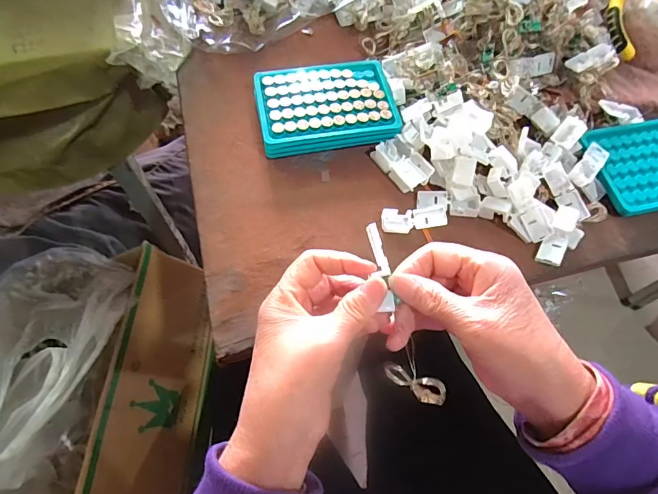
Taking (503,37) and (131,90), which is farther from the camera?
(131,90)

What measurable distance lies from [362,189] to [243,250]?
12.3cm

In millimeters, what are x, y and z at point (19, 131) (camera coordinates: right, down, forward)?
(-357, -132, 486)

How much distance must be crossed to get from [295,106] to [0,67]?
284 millimetres

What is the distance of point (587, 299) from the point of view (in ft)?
3.71

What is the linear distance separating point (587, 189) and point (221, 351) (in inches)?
14.22

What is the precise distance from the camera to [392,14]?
1.569 ft

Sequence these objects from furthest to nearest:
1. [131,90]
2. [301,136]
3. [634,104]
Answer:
[131,90]
[634,104]
[301,136]

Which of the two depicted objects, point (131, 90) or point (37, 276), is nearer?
point (131, 90)

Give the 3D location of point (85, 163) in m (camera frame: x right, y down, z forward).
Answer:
(-0.318, -0.108, 0.549)

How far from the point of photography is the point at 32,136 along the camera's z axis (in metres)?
0.49

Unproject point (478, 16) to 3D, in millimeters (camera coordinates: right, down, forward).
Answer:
(153, -236, 431)

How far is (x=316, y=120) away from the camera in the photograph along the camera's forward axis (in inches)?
15.76

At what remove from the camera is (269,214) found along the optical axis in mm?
380

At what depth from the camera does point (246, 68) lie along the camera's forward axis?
0.46 metres

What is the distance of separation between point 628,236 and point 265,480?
37.1cm

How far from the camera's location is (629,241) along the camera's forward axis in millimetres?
380

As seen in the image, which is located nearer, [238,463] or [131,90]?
[238,463]

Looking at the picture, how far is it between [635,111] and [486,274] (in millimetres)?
336

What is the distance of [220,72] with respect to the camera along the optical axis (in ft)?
1.51

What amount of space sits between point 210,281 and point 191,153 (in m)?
0.14

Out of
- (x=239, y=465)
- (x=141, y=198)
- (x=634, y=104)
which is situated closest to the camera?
(x=239, y=465)

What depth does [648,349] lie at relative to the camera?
1072 millimetres
